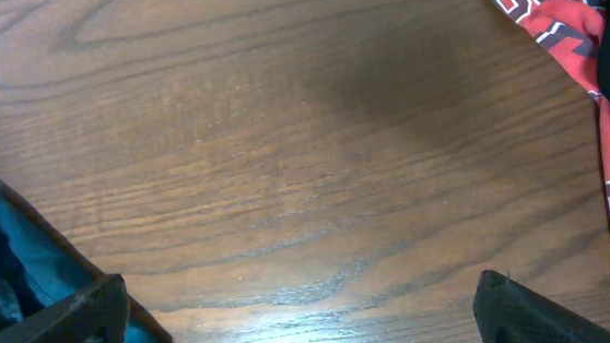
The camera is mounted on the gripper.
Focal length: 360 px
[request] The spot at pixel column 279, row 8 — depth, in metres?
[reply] 0.254m
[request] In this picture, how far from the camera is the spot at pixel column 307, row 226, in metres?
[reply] 0.231m
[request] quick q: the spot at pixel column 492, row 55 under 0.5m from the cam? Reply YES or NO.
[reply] YES
